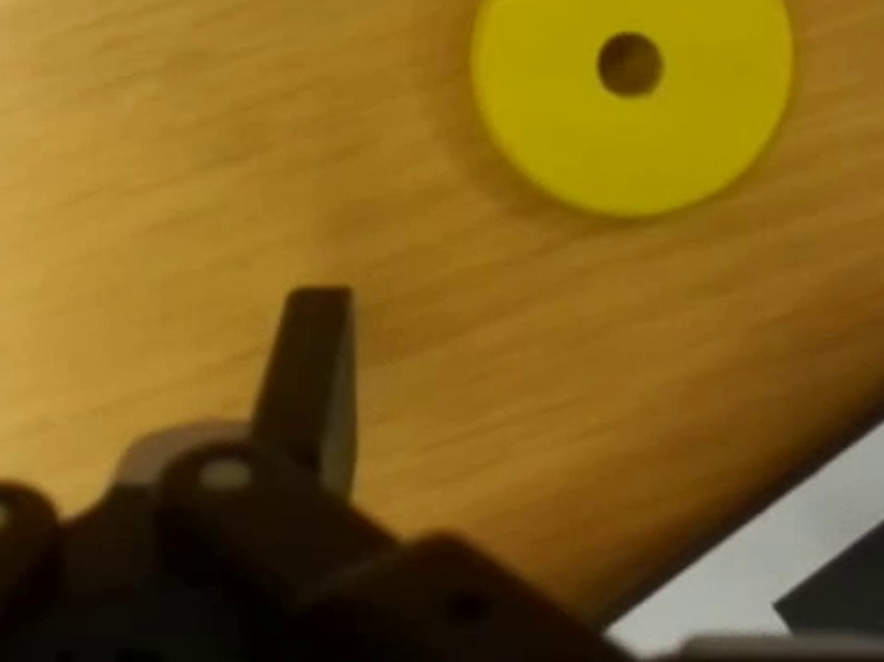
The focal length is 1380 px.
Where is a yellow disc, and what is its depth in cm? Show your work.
Position in the image: (634, 49)
Edges: (473, 60), (790, 60)
Apparent span = 790 - 473 = 317 px
Real span ≈ 3.6 cm
Distance = focal length · real span / apparent span = 1380 · 3.6 / 317 = 15.7 cm
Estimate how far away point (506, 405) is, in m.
0.17
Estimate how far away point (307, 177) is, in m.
0.17
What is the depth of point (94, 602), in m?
0.11
